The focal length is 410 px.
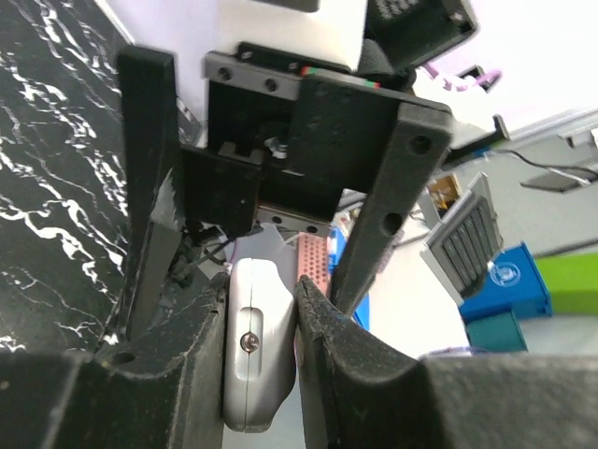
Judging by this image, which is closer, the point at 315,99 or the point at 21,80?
the point at 315,99

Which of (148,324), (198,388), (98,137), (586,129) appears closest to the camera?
(198,388)

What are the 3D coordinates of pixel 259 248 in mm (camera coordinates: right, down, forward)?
(-81, 48, 807)

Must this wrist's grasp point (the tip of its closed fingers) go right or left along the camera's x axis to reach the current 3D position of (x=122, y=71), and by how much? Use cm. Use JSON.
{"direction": "left", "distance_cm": 5.3}

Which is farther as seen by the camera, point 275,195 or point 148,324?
point 275,195

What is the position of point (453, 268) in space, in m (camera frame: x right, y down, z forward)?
(0.340, 0.099, 0.920)

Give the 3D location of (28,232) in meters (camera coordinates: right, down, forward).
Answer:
(-0.268, 0.008, 0.378)

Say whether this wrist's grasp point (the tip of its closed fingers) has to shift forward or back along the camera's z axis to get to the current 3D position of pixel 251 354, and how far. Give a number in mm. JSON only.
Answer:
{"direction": "back", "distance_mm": 40}

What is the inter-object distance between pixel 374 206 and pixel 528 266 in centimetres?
280.4

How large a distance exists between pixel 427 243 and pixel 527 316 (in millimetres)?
2228

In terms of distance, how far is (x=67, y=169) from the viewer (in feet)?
1.462

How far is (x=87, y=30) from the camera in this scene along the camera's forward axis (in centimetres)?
55.6

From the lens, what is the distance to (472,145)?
1.545 ft

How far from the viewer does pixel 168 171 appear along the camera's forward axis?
17.3 cm

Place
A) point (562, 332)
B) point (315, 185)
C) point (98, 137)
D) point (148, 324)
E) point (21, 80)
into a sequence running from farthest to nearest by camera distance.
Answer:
point (562, 332), point (98, 137), point (21, 80), point (315, 185), point (148, 324)

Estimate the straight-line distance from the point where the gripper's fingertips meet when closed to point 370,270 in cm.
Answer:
4.8

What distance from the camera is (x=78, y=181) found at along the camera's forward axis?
453 millimetres

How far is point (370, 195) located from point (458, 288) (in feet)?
3.048

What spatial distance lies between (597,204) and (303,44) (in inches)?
139.17

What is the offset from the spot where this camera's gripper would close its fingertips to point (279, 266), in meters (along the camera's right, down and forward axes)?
(-0.029, 0.070, 0.718)

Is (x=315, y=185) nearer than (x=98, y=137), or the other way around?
(x=315, y=185)

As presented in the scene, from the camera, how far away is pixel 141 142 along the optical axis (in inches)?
6.37

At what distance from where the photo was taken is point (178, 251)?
22.28 inches

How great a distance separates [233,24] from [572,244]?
130.93 inches

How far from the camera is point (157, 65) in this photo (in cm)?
14.6

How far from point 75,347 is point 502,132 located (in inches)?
19.70

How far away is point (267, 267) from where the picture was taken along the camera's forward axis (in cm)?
12.0
